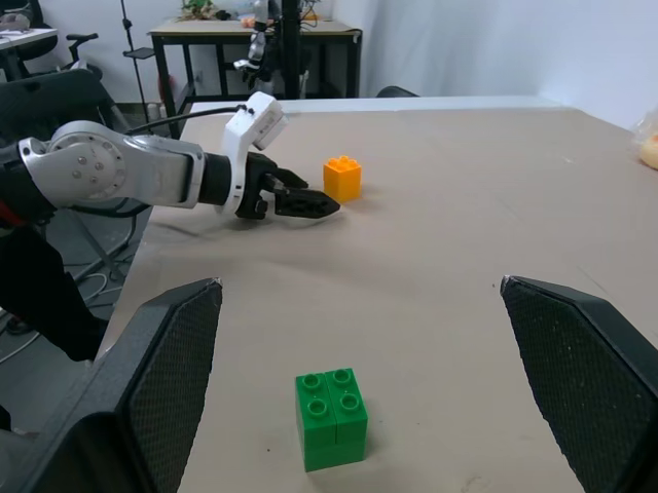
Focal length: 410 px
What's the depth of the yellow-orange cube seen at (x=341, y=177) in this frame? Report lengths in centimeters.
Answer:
Roughly 44.1 centimeters.
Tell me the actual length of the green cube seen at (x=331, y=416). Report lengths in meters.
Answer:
Roughly 0.047 meters.
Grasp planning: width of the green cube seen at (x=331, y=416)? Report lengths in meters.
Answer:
Roughly 0.032 meters.
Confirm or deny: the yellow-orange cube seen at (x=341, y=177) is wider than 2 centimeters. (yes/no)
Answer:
Yes.
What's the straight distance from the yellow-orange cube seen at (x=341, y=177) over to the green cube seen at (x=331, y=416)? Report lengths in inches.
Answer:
Roughly 11.6 inches.
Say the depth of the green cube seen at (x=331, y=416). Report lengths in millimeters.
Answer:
Roughly 189 millimeters.
